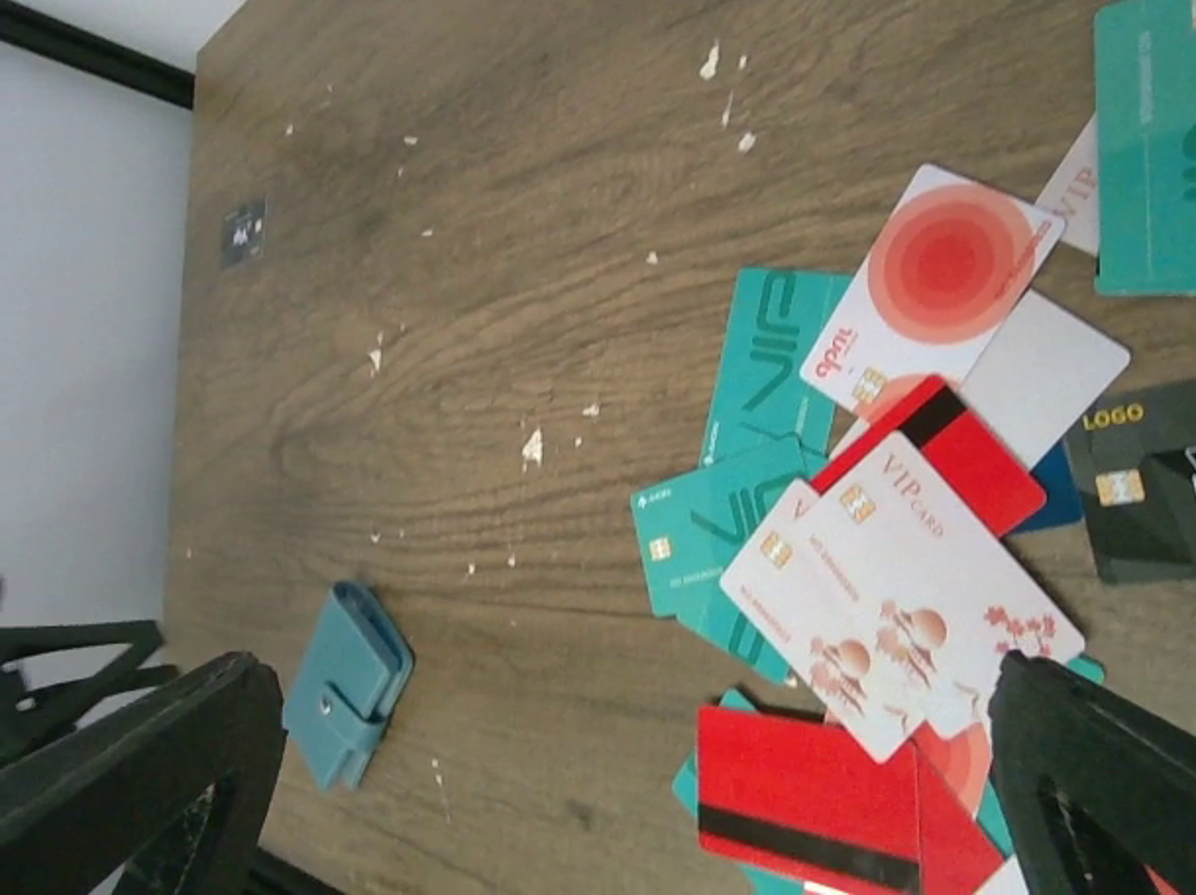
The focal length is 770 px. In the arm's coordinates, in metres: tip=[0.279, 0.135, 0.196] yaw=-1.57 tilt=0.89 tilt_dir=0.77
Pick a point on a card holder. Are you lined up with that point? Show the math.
Card holder: at (356, 670)
Spot straight below the gripper: (1027, 609)
Error right in the image: about -0.352 m
Error up in the image: about -0.054 m
Image right, in the arm's axes = (cos(yaw), sin(yaw)) = (cos(-1.57), sin(-1.57)) = (0.001, -1.000)
Image up, in the arm's axes = (-sin(yaw), cos(yaw)) = (1.000, 0.001)
Move = error right * image right + error up * image up = -0.352 * (0.001, -1.000) + (-0.054) * (1.000, 0.001) = (-0.054, 0.352) m
New position = tip + move = (0.279, 0.135) + (-0.054, 0.352) = (0.225, 0.487) m
Distance to move = sqrt((-0.054)^2 + 0.352^2) = 0.356 m
Lined up (within 0.02 m)? 0.356 >= 0.02, so no
